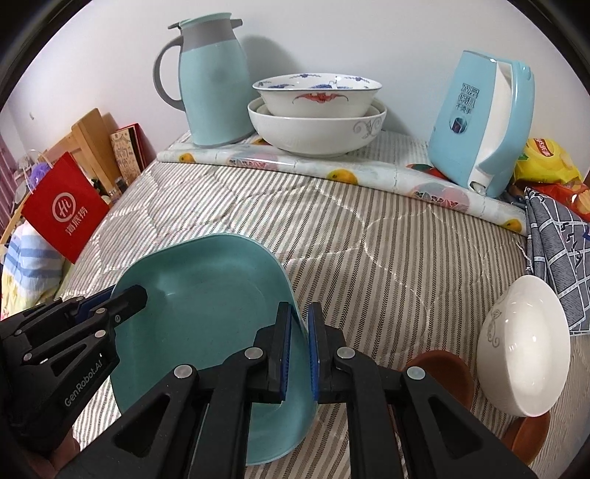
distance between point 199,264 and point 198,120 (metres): 0.293
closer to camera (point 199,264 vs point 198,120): point 199,264
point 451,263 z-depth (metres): 0.197
